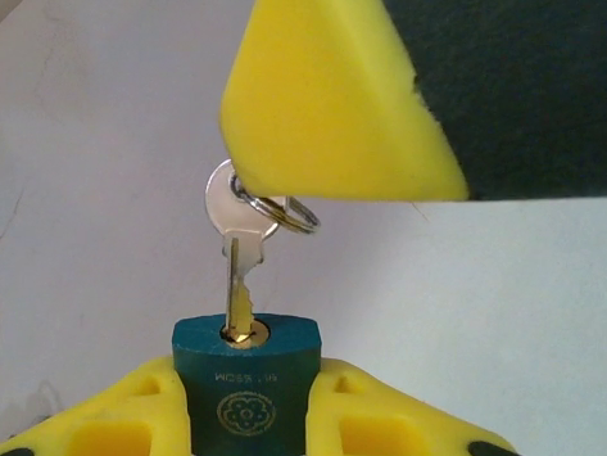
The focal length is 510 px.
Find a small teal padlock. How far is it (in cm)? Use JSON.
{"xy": [248, 394], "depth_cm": 8.3}
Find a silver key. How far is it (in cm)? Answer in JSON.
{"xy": [245, 228], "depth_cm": 8.8}
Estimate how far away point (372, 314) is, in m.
0.246
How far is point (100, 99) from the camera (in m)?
0.408
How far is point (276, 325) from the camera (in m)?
0.090
